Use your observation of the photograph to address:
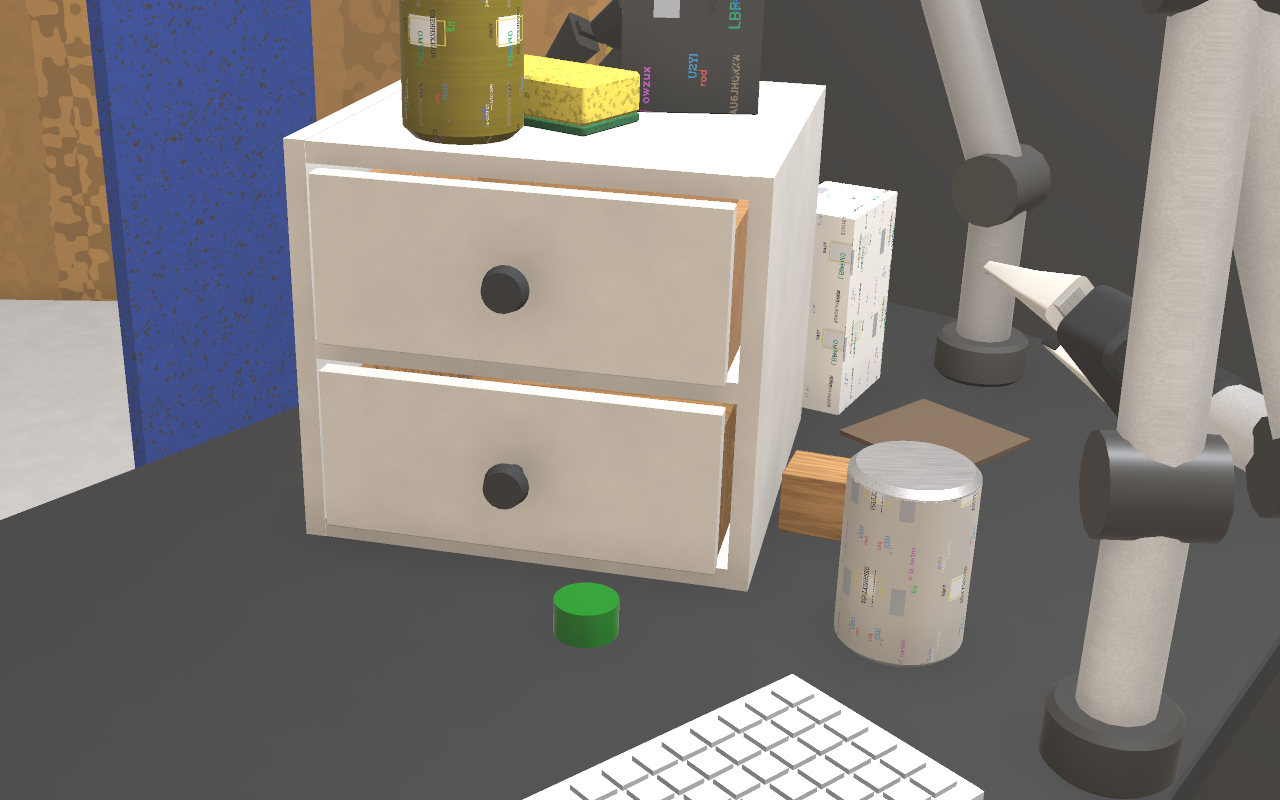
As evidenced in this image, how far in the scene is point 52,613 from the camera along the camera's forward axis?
0.887 metres

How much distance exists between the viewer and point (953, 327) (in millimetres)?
1292

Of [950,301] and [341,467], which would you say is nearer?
[341,467]

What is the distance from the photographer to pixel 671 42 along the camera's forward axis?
974 mm

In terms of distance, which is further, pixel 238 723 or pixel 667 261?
pixel 667 261

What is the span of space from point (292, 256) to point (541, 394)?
6.76 inches

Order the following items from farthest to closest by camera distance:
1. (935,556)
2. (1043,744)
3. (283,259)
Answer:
(283,259) → (935,556) → (1043,744)

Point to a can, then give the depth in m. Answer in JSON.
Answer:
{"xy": [906, 552], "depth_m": 0.829}

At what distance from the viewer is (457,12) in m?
0.856

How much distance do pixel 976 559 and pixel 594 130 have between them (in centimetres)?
36.4

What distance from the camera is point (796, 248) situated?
3.302ft

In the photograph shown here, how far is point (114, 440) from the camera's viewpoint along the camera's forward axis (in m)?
3.220

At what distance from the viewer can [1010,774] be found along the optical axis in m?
0.771

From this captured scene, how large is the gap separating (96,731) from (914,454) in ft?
1.510

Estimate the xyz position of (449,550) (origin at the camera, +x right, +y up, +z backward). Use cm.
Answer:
(-12.1, -9.5, -97.0)

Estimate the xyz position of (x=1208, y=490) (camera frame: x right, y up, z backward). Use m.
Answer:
(0.259, -0.041, -0.697)

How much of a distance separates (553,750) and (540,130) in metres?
0.375

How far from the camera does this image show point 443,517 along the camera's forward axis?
3.111 ft

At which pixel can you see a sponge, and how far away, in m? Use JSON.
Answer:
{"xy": [578, 96], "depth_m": 0.911}
